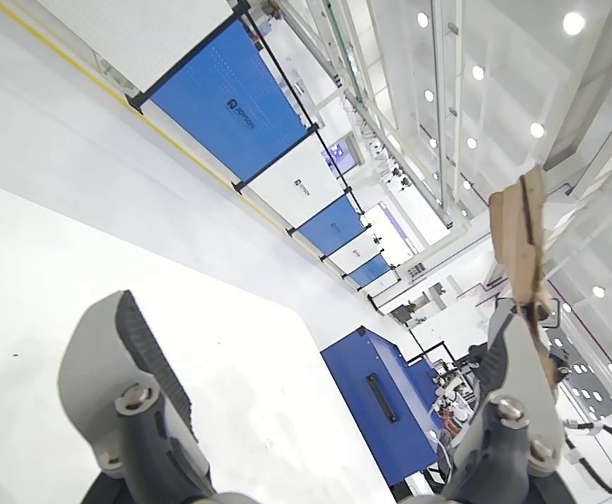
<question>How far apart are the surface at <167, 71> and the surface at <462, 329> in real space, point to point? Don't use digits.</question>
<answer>five hundred seventy-seven centimetres</answer>
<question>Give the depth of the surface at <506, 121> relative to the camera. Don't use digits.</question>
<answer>four hundred eighty-five centimetres</answer>
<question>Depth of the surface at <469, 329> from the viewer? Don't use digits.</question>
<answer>five hundred ninety-three centimetres</answer>
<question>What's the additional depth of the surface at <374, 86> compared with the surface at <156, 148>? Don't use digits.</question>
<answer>three hundred sixty-four centimetres</answer>
